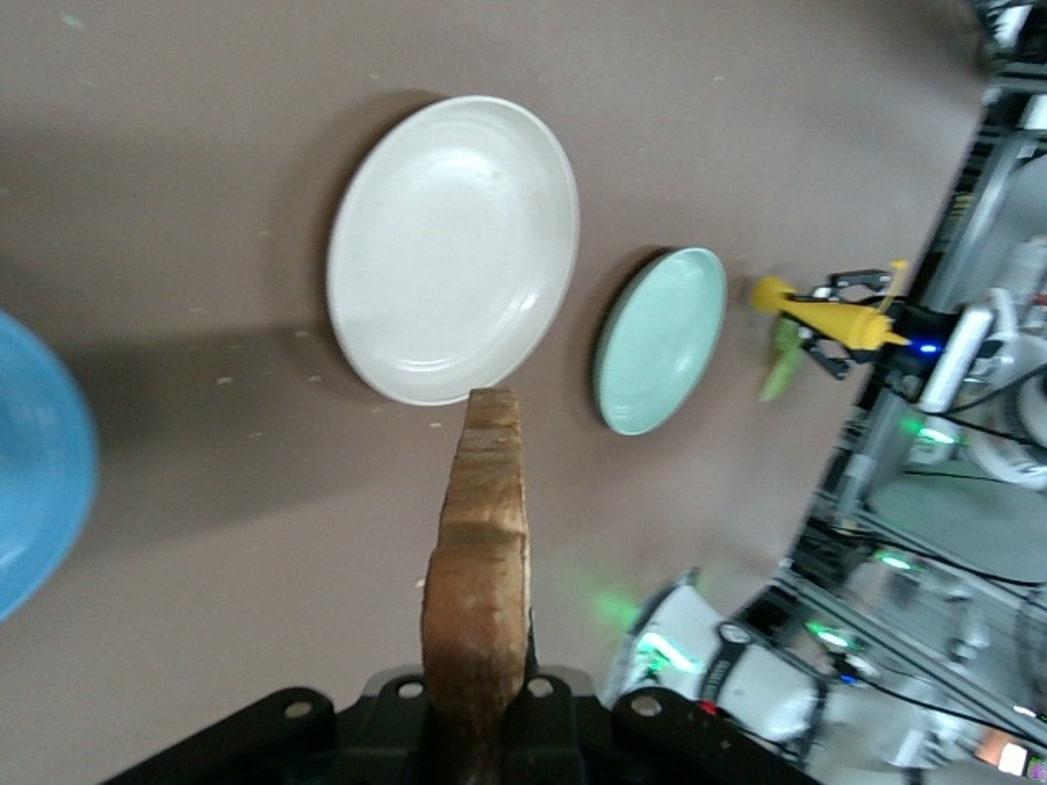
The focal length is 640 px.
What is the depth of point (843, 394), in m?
1.35
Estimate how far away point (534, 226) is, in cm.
45.3
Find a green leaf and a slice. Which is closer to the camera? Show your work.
Green leaf: pixel (782, 345), depth ≈ 92.7 cm
Slice: pixel (480, 558), depth ≈ 12.1 cm
Comparison: 12.1 < 92.7
Closer to the camera: slice
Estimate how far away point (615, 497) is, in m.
0.75
